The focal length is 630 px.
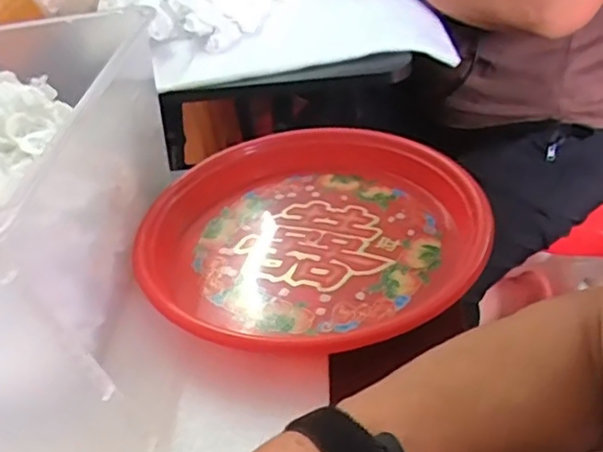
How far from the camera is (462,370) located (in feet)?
0.935

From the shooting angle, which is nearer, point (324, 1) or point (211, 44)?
point (211, 44)

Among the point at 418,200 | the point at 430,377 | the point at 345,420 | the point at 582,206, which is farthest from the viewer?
the point at 582,206

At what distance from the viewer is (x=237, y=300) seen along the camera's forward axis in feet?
1.374

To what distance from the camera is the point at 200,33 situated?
2.411 feet

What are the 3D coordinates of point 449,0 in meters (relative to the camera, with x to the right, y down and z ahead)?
(0.171, -0.261, 0.729)

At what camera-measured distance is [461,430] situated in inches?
10.49

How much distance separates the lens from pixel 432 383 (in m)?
0.275

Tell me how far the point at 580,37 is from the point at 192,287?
562mm

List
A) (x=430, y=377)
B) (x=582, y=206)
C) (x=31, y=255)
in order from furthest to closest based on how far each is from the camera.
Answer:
(x=582, y=206) → (x=31, y=255) → (x=430, y=377)

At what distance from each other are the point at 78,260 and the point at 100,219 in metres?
0.033

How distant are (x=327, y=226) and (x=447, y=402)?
0.216 m

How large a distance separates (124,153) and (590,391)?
32.1cm

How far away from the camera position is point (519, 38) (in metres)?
0.765

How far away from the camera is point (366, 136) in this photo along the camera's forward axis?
52.1cm

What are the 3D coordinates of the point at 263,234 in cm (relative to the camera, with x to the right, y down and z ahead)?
(-2.8, 0.6, 46.6)

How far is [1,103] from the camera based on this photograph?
0.445m

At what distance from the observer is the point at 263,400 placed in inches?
13.78

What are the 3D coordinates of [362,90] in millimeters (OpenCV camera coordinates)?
(68, -152, 710)

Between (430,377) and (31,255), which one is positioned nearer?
(430,377)

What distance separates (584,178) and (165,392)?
0.634 metres

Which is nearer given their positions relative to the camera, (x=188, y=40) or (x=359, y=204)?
(x=359, y=204)

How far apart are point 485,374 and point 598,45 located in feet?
1.983
